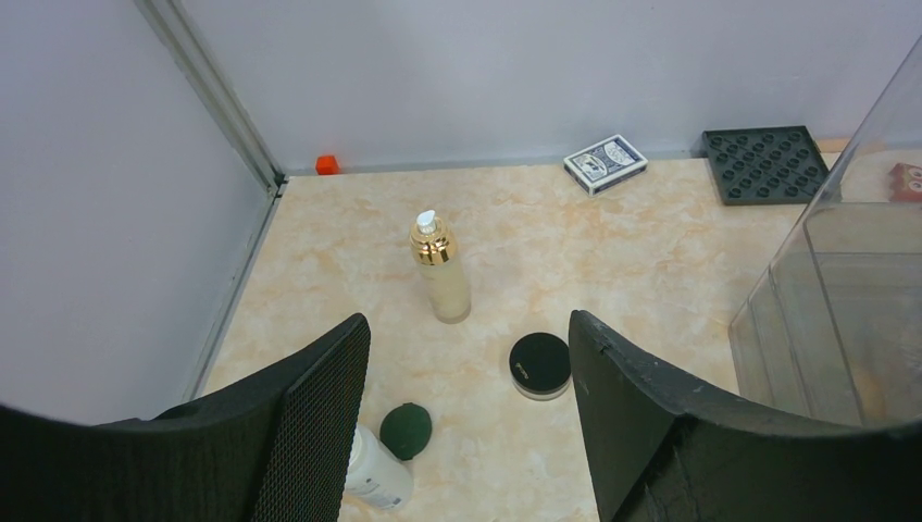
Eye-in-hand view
Prompt: From the camera's view, to reach the white bottle at (378, 479), which way must the black round compact at (539, 356) travel horizontally?
Response: left

Prompt: In image terms, is the needed movement of the dark green round disc at (408, 423) to the left or to the right to align it with the gripper?
Response: right

Prompt: Quick one: left or right to back the gripper off from the gold-capped bottle at (433, 244)?
Response: right

Prompt: In this photo, which way must the gold-capped bottle at (433, 244) travel vertically to reach the black round compact at (539, 356): up or down?
Response: down

